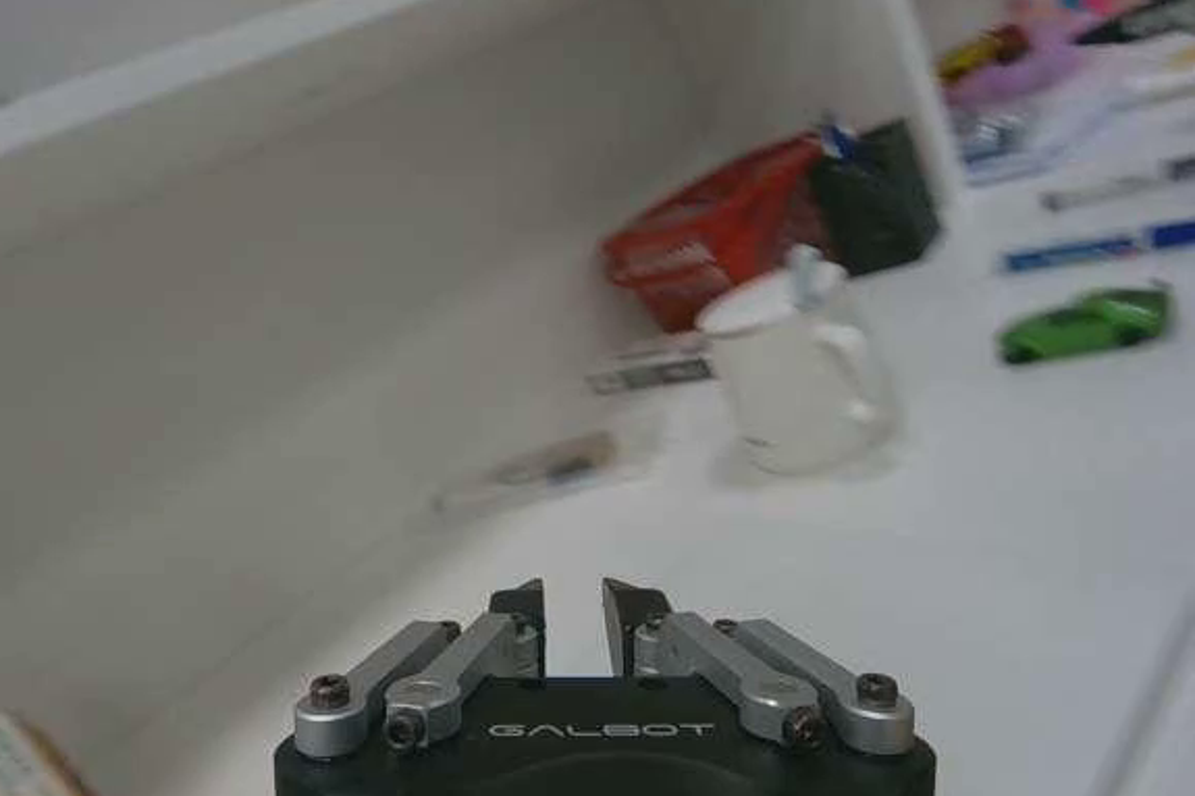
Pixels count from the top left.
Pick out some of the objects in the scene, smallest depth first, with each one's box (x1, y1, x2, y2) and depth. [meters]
green toy car: [998, 285, 1174, 366], 0.433 m
white mug: [698, 264, 898, 474], 0.446 m
black pouch: [808, 121, 941, 276], 0.694 m

